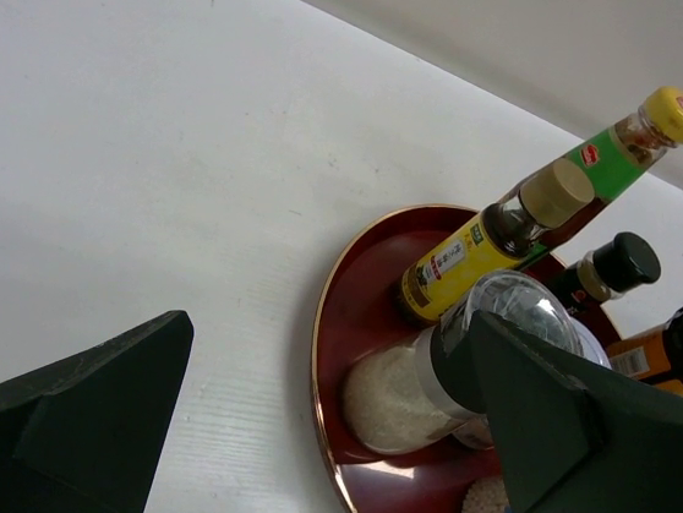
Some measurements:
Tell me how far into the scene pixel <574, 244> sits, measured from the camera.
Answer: 499 mm
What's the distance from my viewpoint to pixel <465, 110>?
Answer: 532 mm
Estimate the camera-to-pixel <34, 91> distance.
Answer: 310 mm
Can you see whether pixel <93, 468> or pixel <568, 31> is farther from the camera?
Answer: pixel <568, 31>
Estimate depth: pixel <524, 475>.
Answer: 104 mm
